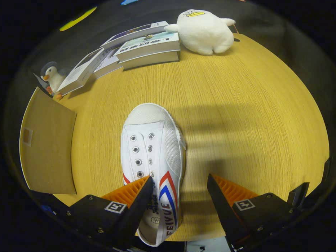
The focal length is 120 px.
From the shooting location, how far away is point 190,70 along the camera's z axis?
23.7 centimetres

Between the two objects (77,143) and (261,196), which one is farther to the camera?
(77,143)

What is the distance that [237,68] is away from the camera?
213mm

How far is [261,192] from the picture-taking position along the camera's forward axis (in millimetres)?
119

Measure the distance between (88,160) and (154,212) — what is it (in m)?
0.206

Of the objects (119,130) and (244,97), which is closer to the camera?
(244,97)

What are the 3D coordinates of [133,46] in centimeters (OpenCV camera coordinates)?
(-9.3, -23.3, 22.9)

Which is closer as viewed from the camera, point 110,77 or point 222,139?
point 222,139

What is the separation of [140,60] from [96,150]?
0.892 ft

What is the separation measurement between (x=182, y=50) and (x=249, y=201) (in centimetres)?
39.2

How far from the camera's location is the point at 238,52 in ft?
0.776

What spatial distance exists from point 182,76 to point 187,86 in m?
0.038

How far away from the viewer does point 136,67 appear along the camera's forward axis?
0.937 feet

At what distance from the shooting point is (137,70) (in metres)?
0.280

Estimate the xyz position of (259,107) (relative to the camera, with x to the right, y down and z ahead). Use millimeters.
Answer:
(169, -43, 171)

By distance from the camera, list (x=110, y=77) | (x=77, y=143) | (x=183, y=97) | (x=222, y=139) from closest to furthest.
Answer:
(x=222, y=139) < (x=183, y=97) < (x=77, y=143) < (x=110, y=77)

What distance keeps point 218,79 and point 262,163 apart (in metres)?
0.203

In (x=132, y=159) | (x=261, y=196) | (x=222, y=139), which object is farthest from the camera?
(x=222, y=139)

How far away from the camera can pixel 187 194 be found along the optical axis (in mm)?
153

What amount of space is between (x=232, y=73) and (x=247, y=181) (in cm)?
24.9

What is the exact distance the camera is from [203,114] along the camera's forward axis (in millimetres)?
193

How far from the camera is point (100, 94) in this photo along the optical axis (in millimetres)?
288

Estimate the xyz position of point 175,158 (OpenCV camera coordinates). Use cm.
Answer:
(0.9, 4.3, 13.2)
